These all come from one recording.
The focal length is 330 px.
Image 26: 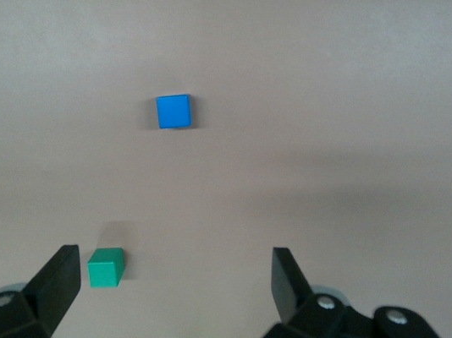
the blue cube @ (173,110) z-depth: 0.516m.
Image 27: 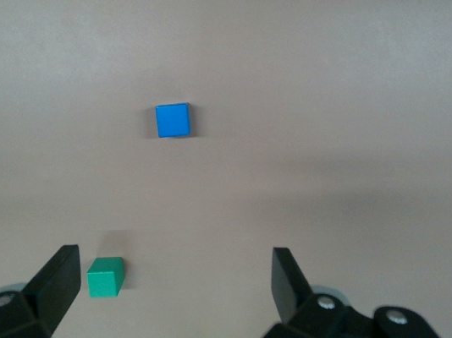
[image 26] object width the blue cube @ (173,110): 0.052m.
